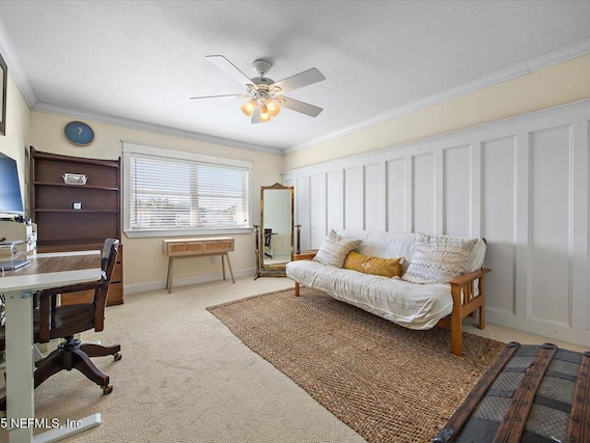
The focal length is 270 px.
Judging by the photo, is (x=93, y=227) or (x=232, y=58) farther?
(x=93, y=227)

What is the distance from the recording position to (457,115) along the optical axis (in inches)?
116

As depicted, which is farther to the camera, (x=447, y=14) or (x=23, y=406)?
(x=447, y=14)

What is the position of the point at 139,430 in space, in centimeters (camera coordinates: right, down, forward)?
(-82, 110, 142)

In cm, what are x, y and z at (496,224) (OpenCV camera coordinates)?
(205, 3, 267)

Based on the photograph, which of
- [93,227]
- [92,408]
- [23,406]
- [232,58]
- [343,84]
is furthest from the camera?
[93,227]

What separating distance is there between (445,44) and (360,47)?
68 cm

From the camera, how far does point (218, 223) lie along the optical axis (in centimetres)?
481

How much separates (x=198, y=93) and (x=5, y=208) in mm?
2042

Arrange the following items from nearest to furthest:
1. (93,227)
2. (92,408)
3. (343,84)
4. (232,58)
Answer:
1. (92,408)
2. (232,58)
3. (343,84)
4. (93,227)

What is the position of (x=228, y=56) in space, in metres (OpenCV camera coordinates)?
(-0.58, -1.44, 2.33)

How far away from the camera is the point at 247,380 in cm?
185

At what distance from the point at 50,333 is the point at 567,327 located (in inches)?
153

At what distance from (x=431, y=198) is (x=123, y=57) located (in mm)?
3442

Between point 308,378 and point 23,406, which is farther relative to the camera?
point 308,378

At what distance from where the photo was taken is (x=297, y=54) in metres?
2.27

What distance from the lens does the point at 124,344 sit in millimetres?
2360

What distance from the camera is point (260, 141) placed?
4942 millimetres

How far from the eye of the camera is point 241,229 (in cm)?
502

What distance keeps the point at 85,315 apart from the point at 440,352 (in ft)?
8.60

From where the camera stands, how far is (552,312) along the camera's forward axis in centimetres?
235

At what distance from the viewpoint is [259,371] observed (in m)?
1.95

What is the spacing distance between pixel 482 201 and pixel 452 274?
3.03 feet
